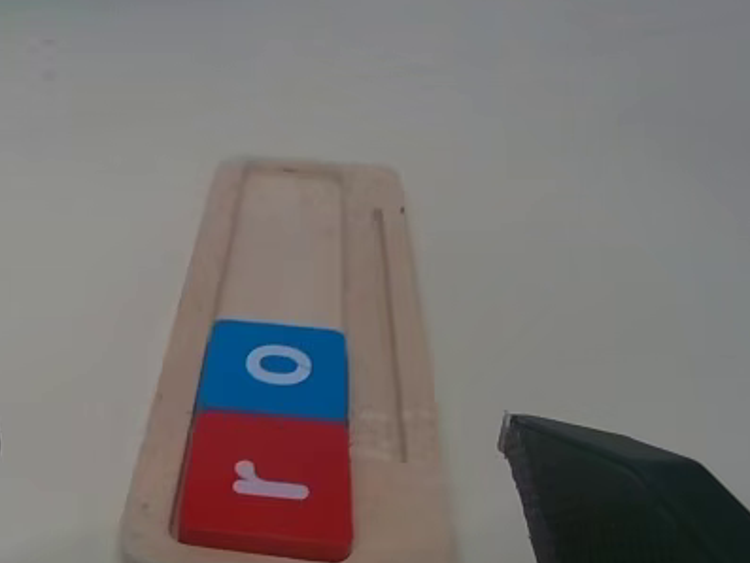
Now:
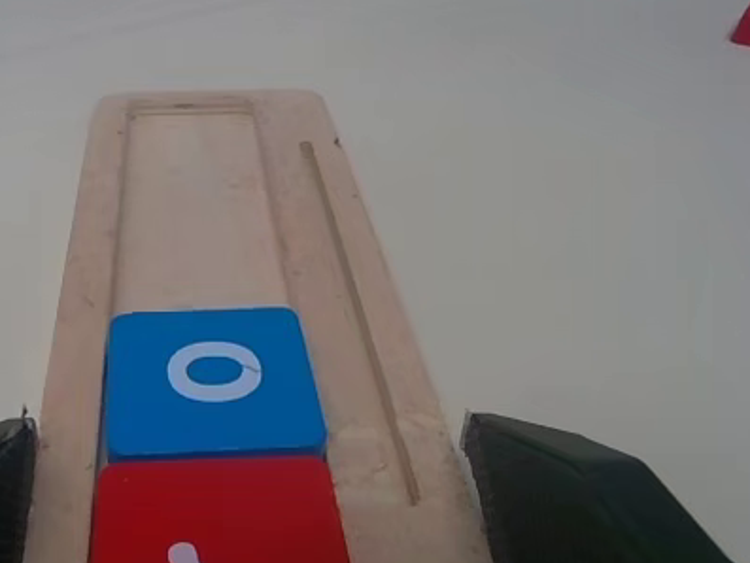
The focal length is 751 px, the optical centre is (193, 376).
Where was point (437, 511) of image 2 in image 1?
[417, 468]
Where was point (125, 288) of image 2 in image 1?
[226, 301]
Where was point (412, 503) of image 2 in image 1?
[403, 461]
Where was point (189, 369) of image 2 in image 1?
[262, 361]
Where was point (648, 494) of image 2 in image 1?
on the gripper
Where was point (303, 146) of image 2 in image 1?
[375, 211]
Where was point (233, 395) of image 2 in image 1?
[288, 381]
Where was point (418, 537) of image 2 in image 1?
[400, 482]
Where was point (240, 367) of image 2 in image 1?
[296, 365]
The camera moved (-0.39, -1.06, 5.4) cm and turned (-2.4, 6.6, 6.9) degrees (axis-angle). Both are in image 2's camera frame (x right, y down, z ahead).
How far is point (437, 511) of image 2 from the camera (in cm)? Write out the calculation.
In image 1: (417, 468)
Lens distortion: small
With the camera's turn undone = (417, 468) rotated by (2.4, -6.6, -6.9) degrees = (332, 413)
Parallax in x = 332 - 437 = -105 px
Pixels from centre = 332 - 193 = 139 px
Depth = (focal length * move right - pixels from centre * move ahead) / parallax = (751 * (-0.39) - 139 * 5.4) / (-105) = (-292.89 - 750.6) / (-105) = -1043.49 / (-105) = 9.9 cm
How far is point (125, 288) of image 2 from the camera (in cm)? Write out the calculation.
In image 1: (226, 301)
Lens distortion: small
With the camera's turn undone = (226, 301) rotated by (2.4, -6.6, -6.9) degrees = (128, 271)
Parallax in y = 271 - 288 = -17 px
Pixels from centre = 271 - 376 = -105 px
Depth = (focal length * move down - pixels from centre * move ahead) / parallax = (751 * (-1.06) - (-105) * 5.4) / (-17) = (-796.06 - (-567)) / (-17) = -229.06 / (-17) = 13.5 cm
